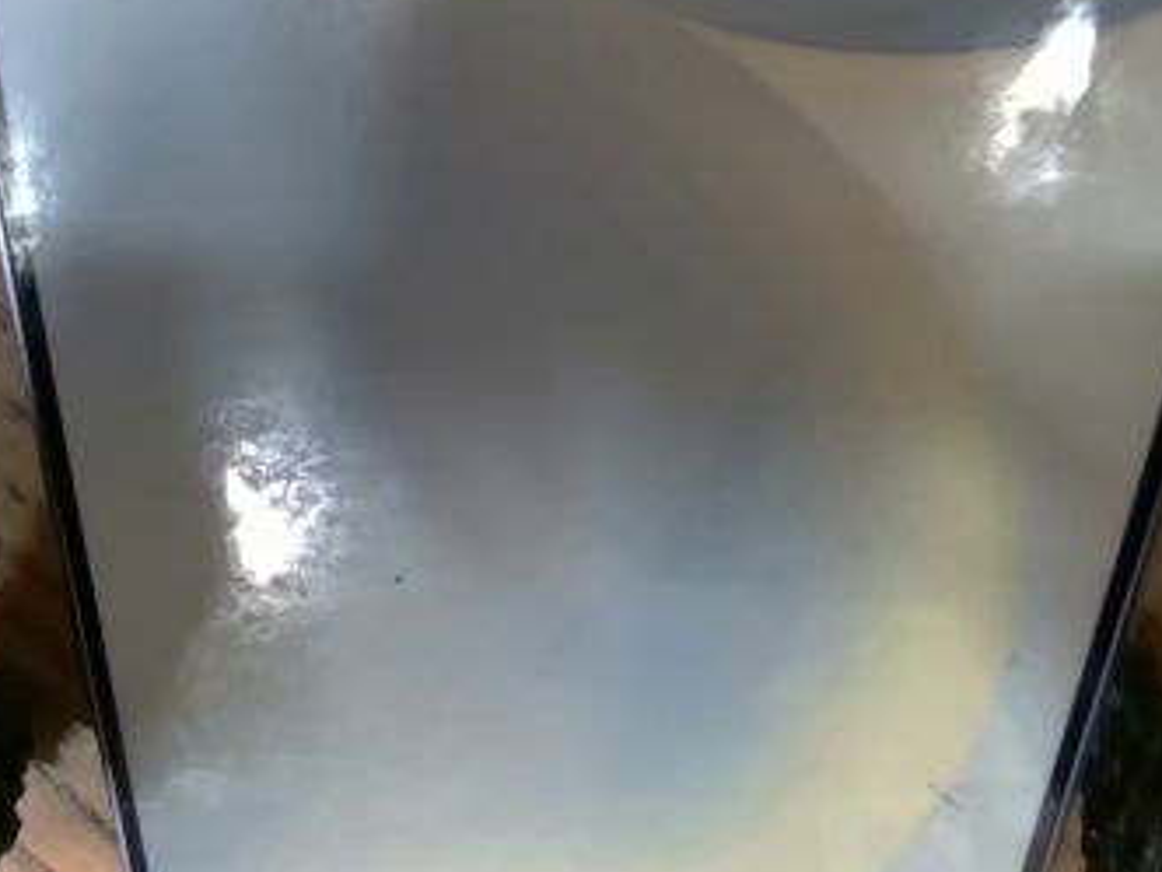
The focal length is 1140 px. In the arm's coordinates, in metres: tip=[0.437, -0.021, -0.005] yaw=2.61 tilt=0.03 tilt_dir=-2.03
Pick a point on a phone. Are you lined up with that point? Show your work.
Phone: at (638, 68)
Spot straight below the gripper: (555, 729)
Error right in the picture ≈ 0.005 m
Error up in the picture ≈ 0.056 m
Picture right, in the arm's axes = (cos(yaw), sin(yaw)) = (cos(2.61), sin(2.61)) = (-0.862, 0.507)
Picture up, in the arm's axes = (-sin(yaw), cos(yaw)) = (-0.507, -0.862)
Move = error right · picture right + error up · picture up = 0.005 · (-0.862, 0.507) + 0.056 · (-0.507, -0.862) = (-0.033, -0.046) m
New position = tip + move = (0.437, -0.021) + (-0.033, -0.046) = (0.404, -0.067) m
Length of the move = √((-0.033)² + (-0.046)²) = 0.057 m
Lined up (within 0.02 m)? 0.057 ≥ 0.02, so no
